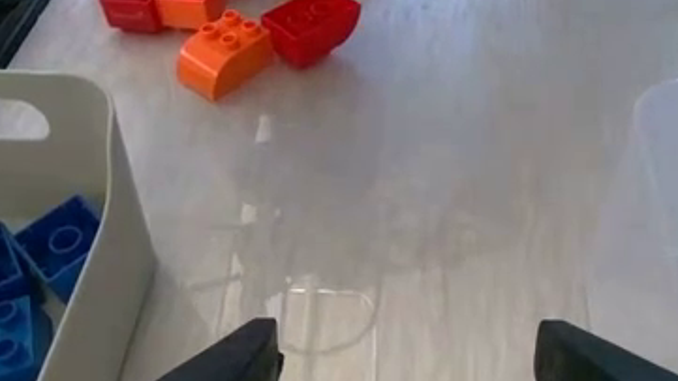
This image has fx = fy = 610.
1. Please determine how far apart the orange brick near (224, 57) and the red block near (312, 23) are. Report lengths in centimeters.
5.4 centimeters
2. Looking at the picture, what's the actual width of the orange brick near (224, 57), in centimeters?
3.6 centimeters
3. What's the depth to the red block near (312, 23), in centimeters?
33.6 centimeters
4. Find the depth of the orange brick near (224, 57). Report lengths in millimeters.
321 millimeters
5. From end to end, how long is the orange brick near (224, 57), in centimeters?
5.2 centimeters
